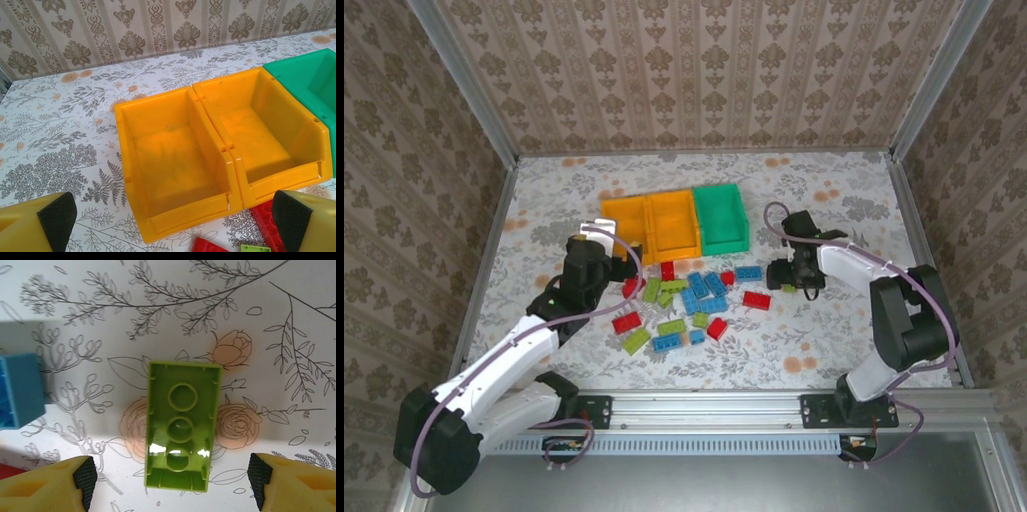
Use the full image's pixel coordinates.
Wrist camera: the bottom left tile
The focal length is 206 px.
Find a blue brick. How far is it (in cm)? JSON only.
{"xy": [18, 388], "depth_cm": 8.7}
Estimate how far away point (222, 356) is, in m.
0.099
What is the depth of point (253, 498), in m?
0.116
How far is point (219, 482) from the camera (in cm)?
11.5
